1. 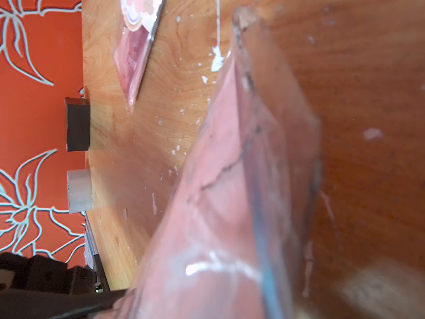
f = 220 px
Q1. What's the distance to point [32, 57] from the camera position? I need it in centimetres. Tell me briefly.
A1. About 51.2 centimeters.

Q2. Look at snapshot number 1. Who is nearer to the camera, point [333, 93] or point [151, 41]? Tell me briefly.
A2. Point [333, 93].

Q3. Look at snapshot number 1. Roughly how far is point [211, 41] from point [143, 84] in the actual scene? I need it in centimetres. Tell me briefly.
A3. Just about 11.4 centimeters.

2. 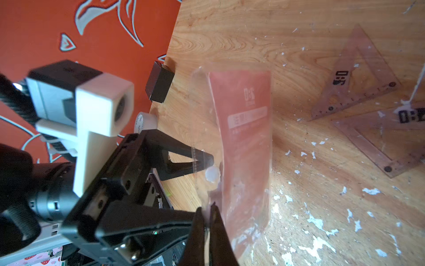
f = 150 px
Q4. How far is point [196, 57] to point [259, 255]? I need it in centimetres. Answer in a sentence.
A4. That's roughly 39.9 centimeters.

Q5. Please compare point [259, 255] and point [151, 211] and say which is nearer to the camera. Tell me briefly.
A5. Point [151, 211], I think.

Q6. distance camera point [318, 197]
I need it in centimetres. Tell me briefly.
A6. 17.3 centimeters.

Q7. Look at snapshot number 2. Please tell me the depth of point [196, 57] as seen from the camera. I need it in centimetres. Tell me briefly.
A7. Estimated at 38.8 centimeters.

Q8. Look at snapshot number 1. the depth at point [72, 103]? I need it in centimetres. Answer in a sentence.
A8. The depth is 46.1 centimeters.

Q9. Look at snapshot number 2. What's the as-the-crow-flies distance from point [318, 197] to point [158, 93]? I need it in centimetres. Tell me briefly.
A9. Close to 44.4 centimeters.

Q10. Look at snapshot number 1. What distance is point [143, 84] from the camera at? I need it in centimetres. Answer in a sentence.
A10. It's roughly 21.3 centimeters from the lens.

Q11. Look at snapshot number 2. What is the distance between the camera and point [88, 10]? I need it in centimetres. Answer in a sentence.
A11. It's roughly 41.2 centimeters from the lens.

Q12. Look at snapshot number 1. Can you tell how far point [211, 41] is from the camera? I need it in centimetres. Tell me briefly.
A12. Roughly 12.2 centimeters from the viewpoint.

